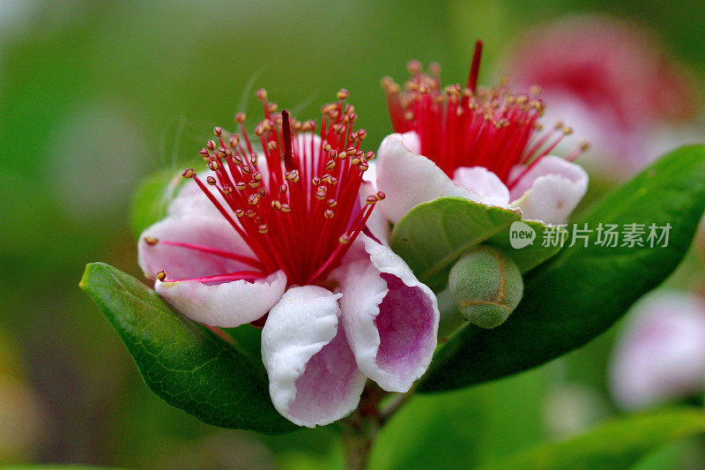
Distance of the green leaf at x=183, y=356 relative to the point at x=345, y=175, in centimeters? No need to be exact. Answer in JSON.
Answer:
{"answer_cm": 3}
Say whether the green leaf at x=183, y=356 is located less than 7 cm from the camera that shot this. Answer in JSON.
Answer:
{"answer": false}
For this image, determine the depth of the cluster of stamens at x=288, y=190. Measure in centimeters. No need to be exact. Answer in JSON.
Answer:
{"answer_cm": 15}
